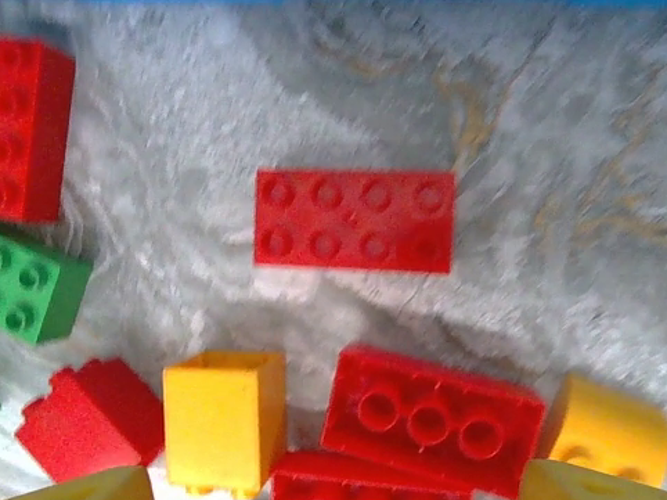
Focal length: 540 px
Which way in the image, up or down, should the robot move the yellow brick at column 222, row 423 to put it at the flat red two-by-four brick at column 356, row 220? up
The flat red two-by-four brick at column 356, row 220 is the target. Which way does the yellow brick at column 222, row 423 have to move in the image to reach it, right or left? right
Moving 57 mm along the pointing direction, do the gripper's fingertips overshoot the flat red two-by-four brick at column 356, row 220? no
